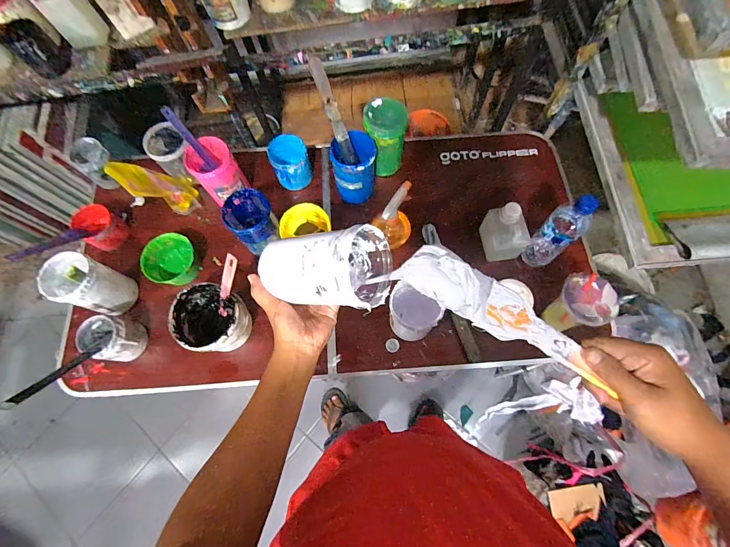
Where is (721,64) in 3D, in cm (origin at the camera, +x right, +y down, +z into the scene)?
(61.9, -36.4, 60.1)

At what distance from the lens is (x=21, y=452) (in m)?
1.288

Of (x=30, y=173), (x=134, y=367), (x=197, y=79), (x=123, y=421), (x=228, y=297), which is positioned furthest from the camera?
(x=123, y=421)

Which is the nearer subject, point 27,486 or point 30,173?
point 30,173

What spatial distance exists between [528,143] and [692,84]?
351 mm

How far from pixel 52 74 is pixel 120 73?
0.500 ft

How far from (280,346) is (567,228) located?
1.795 ft

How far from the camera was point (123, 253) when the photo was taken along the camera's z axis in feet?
2.781

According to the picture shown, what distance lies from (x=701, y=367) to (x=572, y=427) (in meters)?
0.387

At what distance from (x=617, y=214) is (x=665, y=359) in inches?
21.74

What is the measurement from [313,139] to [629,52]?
1.289 m

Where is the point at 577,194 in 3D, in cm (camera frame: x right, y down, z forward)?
(79.9, -29.8, 130.2)

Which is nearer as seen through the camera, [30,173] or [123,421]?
[30,173]

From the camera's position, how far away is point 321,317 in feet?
1.576

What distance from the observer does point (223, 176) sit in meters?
0.748

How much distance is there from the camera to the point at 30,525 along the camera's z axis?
1.289m

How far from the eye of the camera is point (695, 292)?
1402 millimetres

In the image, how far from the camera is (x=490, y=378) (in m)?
1.308

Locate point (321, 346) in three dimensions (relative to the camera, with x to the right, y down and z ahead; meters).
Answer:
(-0.056, 0.094, 0.449)

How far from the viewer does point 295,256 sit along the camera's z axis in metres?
0.416

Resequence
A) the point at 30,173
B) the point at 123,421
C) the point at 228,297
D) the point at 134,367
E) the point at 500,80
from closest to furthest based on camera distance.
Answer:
1. the point at 228,297
2. the point at 134,367
3. the point at 30,173
4. the point at 123,421
5. the point at 500,80

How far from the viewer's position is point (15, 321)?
145.2cm

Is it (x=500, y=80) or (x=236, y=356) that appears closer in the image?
(x=236, y=356)
